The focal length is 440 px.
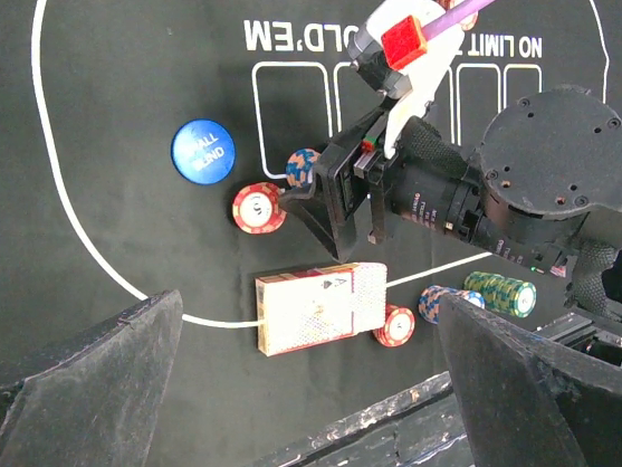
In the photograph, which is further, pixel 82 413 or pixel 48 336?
pixel 48 336

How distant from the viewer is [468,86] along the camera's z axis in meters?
0.481

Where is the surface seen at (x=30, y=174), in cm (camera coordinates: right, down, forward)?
(-18.4, -3.9, 28.8)

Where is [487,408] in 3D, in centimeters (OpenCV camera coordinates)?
(4.2, 4.2, 10.2)

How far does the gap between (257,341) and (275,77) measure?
227 millimetres

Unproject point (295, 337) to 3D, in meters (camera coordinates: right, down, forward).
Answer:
(-0.014, 0.092, 0.381)

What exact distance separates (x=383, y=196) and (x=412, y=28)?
98mm

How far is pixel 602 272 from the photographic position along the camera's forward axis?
232mm

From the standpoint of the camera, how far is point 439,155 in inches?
10.68

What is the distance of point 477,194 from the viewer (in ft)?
0.861

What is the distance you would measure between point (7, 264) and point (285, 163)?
21.7 cm

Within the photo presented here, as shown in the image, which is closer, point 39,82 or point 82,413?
point 82,413

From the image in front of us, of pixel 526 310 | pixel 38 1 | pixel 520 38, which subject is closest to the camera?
pixel 38 1

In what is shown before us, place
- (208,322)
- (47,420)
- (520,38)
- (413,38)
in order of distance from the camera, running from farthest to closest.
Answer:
1. (520,38)
2. (208,322)
3. (413,38)
4. (47,420)

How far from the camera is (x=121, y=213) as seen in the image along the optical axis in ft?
1.047

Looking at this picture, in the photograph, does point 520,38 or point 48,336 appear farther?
point 520,38

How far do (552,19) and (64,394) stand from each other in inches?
25.39

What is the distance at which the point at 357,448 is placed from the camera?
472 mm

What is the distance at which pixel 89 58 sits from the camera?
29.8cm

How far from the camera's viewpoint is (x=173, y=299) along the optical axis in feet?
0.432

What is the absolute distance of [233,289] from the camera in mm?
371

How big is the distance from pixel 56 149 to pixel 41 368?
0.868 feet

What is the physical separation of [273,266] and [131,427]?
0.283m
